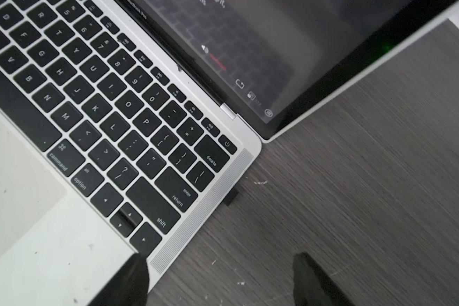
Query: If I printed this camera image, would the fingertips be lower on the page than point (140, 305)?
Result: No.
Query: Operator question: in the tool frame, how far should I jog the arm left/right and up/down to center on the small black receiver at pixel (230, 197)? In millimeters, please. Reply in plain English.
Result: You'd move 4 millimeters to the right and 39 millimeters down.
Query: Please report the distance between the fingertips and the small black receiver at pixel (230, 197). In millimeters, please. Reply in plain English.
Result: About 90 millimeters straight-line.
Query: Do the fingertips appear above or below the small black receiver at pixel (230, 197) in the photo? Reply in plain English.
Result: In the photo, the fingertips are below the small black receiver at pixel (230, 197).
